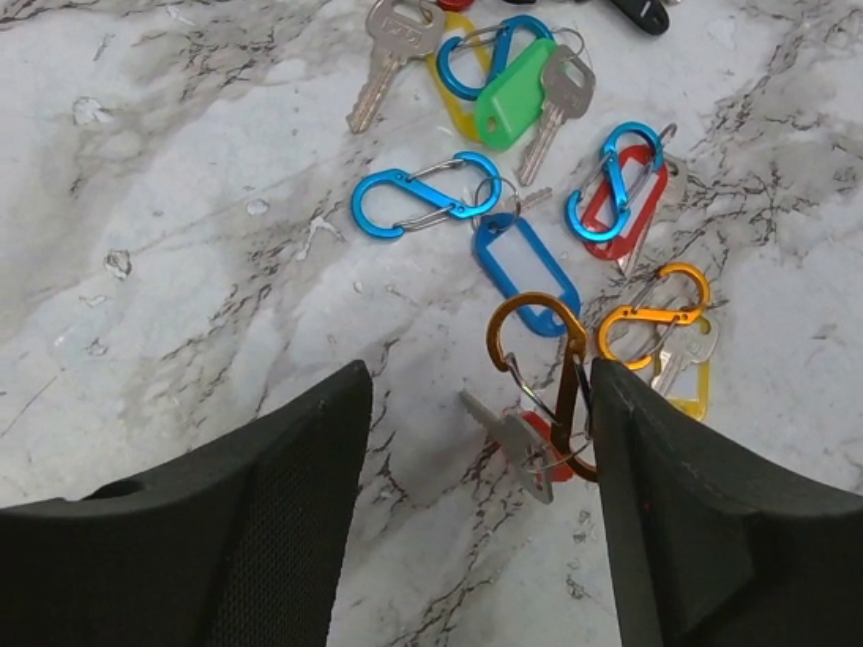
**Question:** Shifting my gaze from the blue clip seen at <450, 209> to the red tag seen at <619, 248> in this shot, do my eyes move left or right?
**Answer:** right

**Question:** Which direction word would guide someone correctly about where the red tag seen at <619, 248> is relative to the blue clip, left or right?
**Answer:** right

